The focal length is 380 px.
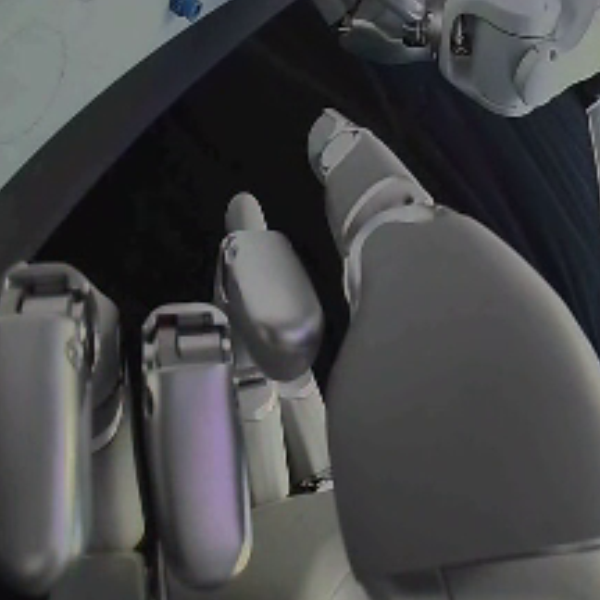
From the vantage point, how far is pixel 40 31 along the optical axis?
155 millimetres

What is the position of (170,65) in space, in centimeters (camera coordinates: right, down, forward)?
(-13.4, -18.6, 33.7)

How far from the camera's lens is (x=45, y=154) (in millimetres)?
235

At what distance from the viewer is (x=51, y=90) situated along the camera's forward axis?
0.634ft

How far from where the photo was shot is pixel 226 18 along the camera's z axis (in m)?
0.372

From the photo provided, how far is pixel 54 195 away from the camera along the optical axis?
279mm

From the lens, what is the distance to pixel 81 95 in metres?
0.227

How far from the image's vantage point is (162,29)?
268 millimetres

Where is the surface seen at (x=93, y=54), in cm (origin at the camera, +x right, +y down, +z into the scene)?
(-14.3, -12.8, 21.0)

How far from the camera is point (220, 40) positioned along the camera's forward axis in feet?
1.327

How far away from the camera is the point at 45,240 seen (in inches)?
11.81
